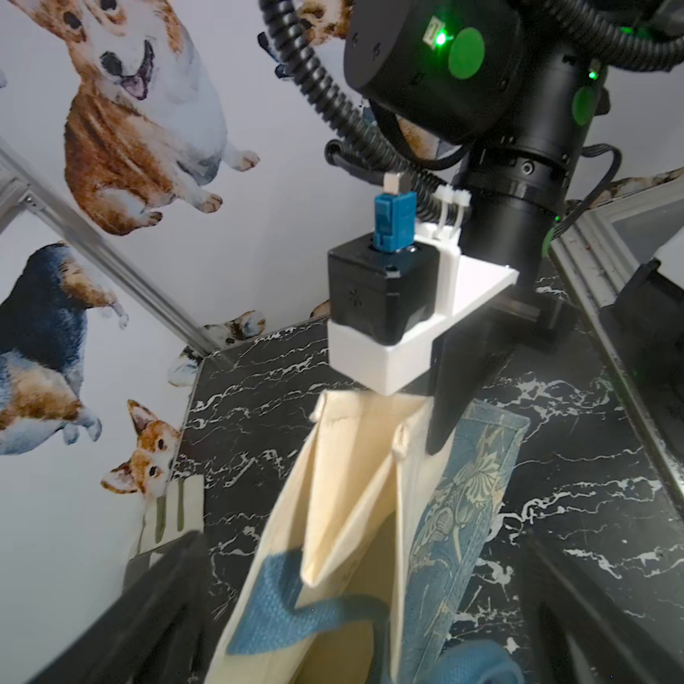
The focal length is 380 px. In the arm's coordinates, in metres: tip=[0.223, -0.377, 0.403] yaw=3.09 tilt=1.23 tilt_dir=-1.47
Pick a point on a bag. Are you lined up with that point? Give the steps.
Bag: pixel (314, 628)
Spot straight below the gripper: (526, 658)
Gap right in the image ≈ -0.043 m
Gap up in the image ≈ -0.008 m (as if seen from straight overhead; perspective puts the point's pixel above the landing spot)
Image right, in the arm's axes = (cos(yaw), sin(yaw)) = (cos(3.09), sin(3.09)) = (-0.999, 0.052)
Image up, in the arm's axes = (-sin(yaw), cos(yaw)) = (-0.052, -0.999)
Move = gap right × image right + gap up × image up = -0.043 × (-0.999, 0.052) + (-0.008) × (-0.052, -0.999) = (0.043, 0.006) m
Target = tip + move = (0.223, -0.377) + (0.043, 0.006) = (0.266, -0.371) m
Distance to move = √(0.043² + 0.006²) = 0.043 m
Lined up (within 0.02 m)? 0.043 ≥ 0.02, so no
